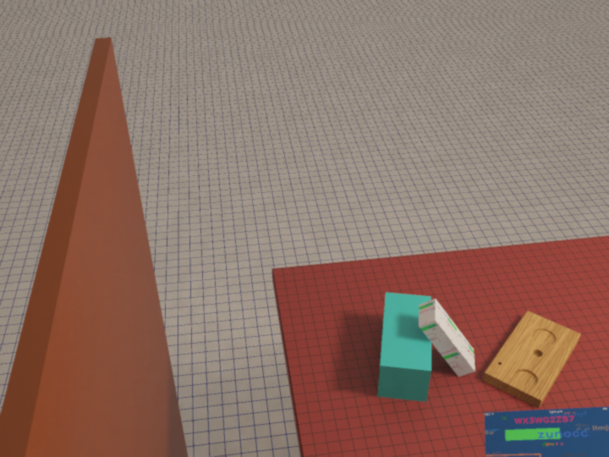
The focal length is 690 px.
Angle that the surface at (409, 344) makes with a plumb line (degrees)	90°
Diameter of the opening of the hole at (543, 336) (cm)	3.3 cm
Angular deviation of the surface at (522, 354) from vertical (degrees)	90°
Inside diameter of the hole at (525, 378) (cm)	3.1 cm
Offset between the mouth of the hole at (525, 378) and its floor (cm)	0.4 cm
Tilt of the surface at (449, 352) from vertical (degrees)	0°
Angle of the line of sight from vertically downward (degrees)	53°
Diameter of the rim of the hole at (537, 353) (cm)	1.4 cm
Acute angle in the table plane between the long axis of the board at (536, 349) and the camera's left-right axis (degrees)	53°
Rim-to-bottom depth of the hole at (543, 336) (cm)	0.3 cm
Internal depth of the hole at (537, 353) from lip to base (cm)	0.9 cm
